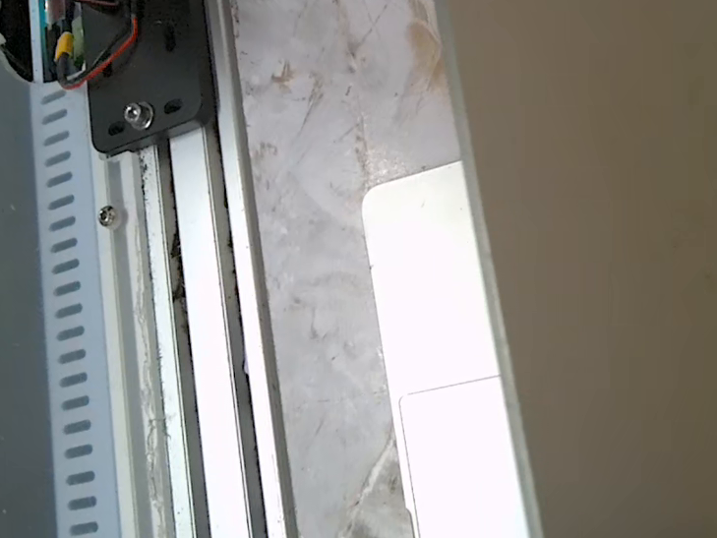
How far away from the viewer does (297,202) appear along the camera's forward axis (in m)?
0.319

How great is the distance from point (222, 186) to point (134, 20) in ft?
0.308

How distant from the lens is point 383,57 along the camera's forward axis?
30.5cm

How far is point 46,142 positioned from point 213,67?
110 mm

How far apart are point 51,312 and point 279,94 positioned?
0.163 metres

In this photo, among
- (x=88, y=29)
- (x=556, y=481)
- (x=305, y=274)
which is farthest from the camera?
(x=88, y=29)

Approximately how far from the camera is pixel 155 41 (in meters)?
0.352

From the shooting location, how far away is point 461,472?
26.8 centimetres

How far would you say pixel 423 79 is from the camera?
294 mm

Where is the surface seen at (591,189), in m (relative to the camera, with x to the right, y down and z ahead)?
(0.034, -0.011, 0.091)

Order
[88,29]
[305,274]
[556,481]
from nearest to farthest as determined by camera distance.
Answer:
[556,481]
[305,274]
[88,29]

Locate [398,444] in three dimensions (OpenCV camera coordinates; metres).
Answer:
(0.019, 0.066, 0.279)

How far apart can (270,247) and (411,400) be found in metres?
0.098

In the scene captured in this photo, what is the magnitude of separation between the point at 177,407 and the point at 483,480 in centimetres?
15.5

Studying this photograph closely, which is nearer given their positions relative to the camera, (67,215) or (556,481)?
(556,481)

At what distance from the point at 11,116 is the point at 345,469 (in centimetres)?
27.1

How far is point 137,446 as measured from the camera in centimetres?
34.6

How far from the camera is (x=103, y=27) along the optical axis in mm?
363

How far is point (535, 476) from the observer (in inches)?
3.01

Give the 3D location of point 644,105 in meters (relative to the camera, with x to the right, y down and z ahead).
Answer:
(0.048, -0.025, 0.102)

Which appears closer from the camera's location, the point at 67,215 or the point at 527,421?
the point at 527,421

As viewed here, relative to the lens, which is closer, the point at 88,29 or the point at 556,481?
the point at 556,481

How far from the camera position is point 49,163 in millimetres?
391
